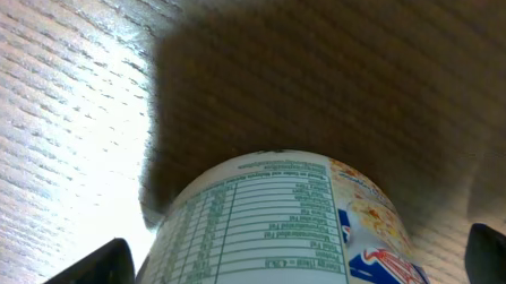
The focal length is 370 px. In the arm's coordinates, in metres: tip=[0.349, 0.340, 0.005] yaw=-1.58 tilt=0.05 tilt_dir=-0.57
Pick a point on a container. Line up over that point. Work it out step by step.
Container: at (281, 255)
Where the gripper would land: (290, 232)
Offset right in the image ≈ -0.002 m
Offset up in the image ≈ 0.025 m (as if seen from straight overhead; perspective puts the point's pixel below the landing spot)
Image right, in the arm's axes = (cos(yaw), sin(yaw)) = (cos(-1.58), sin(-1.58)) = (-0.009, -1.000)
Image up, in the arm's axes = (-sin(yaw), cos(yaw)) = (1.000, -0.009)
Move = offset right * image right + offset up * image up = -0.002 * (-0.009, -1.000) + 0.025 * (1.000, -0.009) = (0.025, 0.002) m
New position = tip + move = (0.349, 0.340) + (0.025, 0.002) = (0.374, 0.342) m
Length of the move = sqrt(0.025^2 + 0.002^2) = 0.025 m
Already lined up (within 0.02 m)? 0.025 >= 0.02, so no
